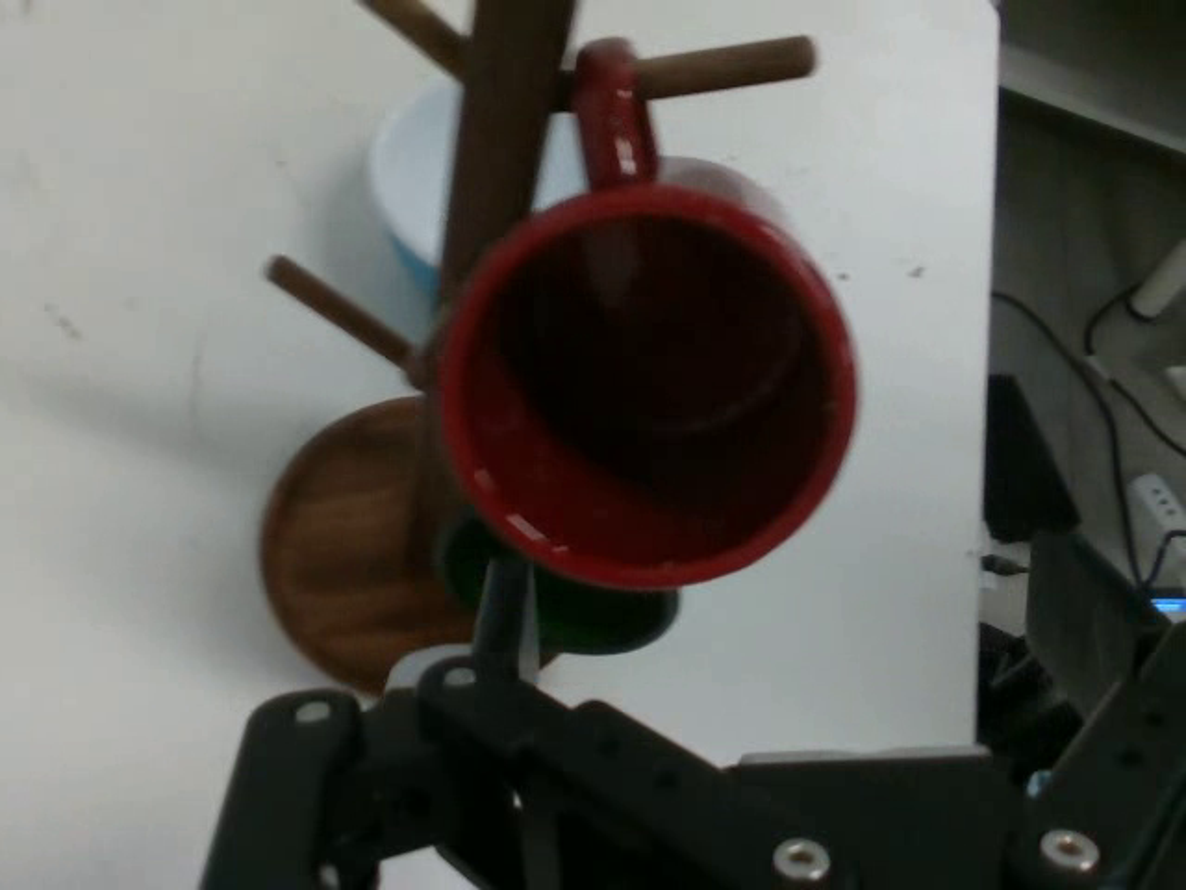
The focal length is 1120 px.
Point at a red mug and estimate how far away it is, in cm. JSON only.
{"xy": [649, 379], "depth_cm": 35.4}
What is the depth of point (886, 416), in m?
0.59
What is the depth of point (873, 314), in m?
0.62
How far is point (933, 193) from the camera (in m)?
0.69
